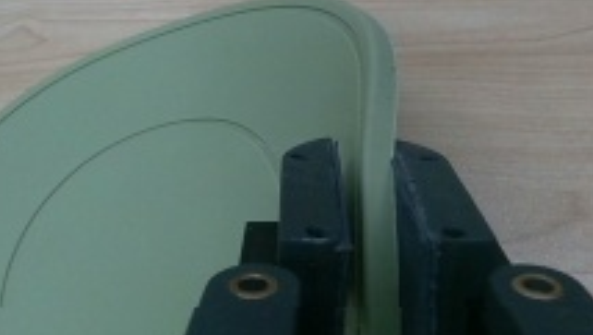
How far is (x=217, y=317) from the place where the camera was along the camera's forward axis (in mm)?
65

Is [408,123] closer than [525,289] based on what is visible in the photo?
No

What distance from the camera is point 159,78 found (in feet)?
0.588

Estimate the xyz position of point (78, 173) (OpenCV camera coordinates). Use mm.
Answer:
(-61, 1, 171)

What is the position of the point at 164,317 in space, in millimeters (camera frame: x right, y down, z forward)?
(-29, 33, 134)

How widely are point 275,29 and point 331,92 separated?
0.030 meters

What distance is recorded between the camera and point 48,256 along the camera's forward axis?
0.524ft

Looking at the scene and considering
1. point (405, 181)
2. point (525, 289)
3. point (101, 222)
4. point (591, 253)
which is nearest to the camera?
point (525, 289)

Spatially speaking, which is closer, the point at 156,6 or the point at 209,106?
the point at 209,106

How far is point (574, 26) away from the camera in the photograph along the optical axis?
0.169 metres

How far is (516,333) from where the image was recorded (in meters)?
0.063

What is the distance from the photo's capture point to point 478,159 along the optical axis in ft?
0.510

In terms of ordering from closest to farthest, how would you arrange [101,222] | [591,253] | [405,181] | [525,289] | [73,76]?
1. [525,289]
2. [405,181]
3. [591,253]
4. [101,222]
5. [73,76]

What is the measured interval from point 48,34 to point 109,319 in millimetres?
113

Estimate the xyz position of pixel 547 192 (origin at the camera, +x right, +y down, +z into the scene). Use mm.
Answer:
(62, 6, 148)

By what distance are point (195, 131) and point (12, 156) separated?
56 millimetres

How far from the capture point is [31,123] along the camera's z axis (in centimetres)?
18.2

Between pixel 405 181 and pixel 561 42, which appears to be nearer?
pixel 405 181

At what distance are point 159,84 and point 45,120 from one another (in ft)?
0.119

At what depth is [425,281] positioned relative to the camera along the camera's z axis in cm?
7.7

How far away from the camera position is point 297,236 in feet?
0.253

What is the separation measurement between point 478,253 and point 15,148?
0.149 metres

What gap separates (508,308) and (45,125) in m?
0.153
